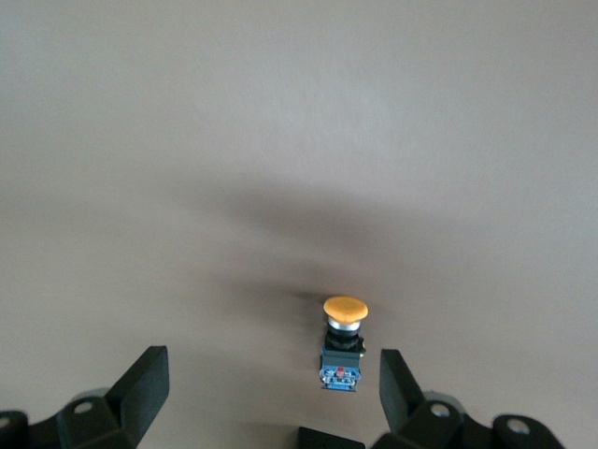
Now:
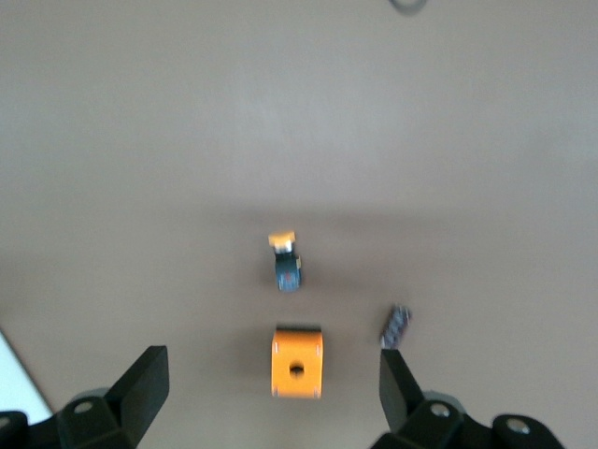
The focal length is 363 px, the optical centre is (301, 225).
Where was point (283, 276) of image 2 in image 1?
[333, 370]
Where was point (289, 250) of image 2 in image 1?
[352, 329]
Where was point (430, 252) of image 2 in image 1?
[567, 378]
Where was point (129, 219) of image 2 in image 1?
[104, 217]
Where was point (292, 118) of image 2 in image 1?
[411, 118]
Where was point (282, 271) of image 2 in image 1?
[334, 364]
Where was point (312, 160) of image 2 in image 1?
[424, 194]
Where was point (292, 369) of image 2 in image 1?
out of view
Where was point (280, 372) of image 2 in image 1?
out of view
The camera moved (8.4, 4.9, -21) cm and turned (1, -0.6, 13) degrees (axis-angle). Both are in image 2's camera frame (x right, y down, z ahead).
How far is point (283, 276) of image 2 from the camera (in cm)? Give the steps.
In image 1: (333, 370)
Lens distortion: small
Without the rotation = (333, 370) rotated by (-1, 0.6, -13) degrees = (370, 366)
Shift in y = 366 - 276 = 90 px
Pixels from centre = 366 - 225 = 141 px
Depth = (focal length × move down - pixels from centre × move ahead) / shift = (363 × 4.9 - 141 × (-21)) / 90 = (1778.7 - (-2961)) / 90 = 4739.7 / 90 = 52.7 cm
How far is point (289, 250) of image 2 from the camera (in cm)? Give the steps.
In image 1: (352, 329)
Lens distortion: small
Without the rotation = (352, 329) rotated by (-1, 0.6, -13) degrees = (379, 321)
Shift in x = 379 - 289 = 90 px
Pixels from centre = 379 - 301 = 78 px
Depth = (focal length × move right - pixels from centre × move ahead) / shift = (363 × 8.4 - 78 × (-21)) / 90 = (3049.2 - (-1638)) / 90 = 4687.2 / 90 = 52.1 cm
